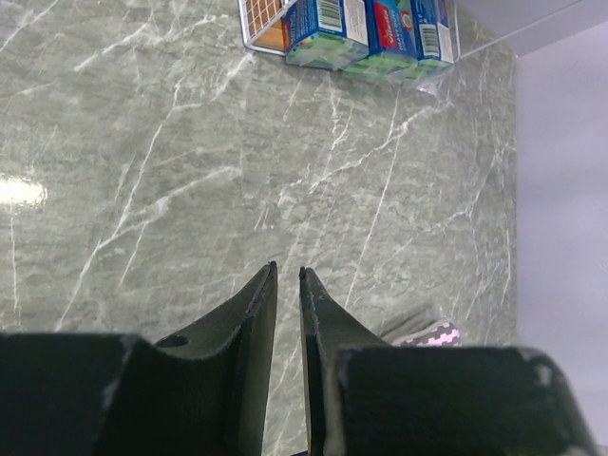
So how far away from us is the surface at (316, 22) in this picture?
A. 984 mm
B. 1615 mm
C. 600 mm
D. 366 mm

D

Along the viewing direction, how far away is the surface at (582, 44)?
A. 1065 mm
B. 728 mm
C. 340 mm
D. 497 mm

B

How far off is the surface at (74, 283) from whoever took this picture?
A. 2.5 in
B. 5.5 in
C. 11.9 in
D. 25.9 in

C

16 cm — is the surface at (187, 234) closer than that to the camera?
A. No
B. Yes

A

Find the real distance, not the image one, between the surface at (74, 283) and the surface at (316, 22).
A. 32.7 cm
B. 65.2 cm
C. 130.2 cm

A

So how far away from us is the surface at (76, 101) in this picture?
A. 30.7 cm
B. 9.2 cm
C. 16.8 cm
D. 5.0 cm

A

